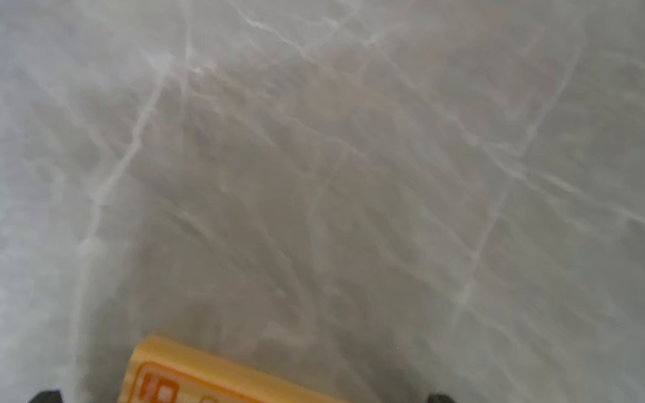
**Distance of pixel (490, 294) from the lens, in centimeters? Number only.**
11.4

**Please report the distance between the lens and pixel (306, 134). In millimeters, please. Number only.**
111

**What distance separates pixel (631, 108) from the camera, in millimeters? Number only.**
122

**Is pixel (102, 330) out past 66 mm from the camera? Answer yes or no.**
yes

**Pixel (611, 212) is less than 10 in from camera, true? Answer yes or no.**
yes

